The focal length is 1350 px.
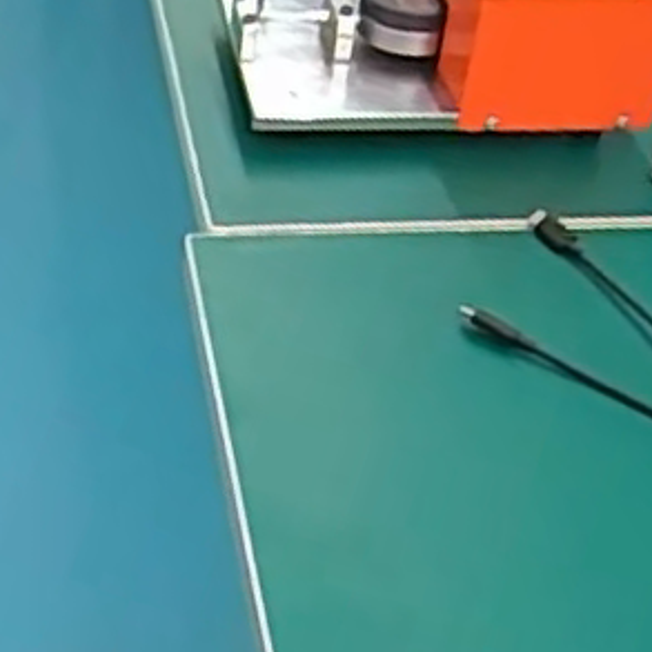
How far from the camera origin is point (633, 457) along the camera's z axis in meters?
0.532

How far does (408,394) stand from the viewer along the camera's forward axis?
1.822 feet

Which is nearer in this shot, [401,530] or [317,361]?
[401,530]

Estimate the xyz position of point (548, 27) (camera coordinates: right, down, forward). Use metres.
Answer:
(0.109, -0.147, 0.675)

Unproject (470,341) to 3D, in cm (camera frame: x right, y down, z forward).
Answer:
(6.1, 0.7, 57.9)

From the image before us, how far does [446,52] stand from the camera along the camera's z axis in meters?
0.725

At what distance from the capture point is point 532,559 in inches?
20.01

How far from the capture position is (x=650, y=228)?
668 millimetres

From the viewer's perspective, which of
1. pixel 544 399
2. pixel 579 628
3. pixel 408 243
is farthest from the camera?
pixel 408 243

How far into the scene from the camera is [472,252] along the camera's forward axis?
634 mm

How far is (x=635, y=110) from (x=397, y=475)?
0.284 metres

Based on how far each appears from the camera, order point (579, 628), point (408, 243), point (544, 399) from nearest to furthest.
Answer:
point (579, 628) → point (544, 399) → point (408, 243)

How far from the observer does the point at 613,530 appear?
51.0 centimetres

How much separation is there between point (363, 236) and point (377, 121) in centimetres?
8.2

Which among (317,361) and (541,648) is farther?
(317,361)

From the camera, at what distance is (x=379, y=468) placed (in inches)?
20.85

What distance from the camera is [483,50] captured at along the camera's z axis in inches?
27.71

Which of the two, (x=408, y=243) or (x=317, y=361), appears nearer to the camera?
(x=317, y=361)

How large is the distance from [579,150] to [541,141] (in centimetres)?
2.0

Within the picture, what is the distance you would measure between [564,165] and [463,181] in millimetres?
53

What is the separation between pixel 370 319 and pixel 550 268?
9.3 cm

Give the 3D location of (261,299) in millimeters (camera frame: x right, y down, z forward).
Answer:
(-28, -12, 593)

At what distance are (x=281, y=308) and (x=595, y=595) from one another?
0.183m
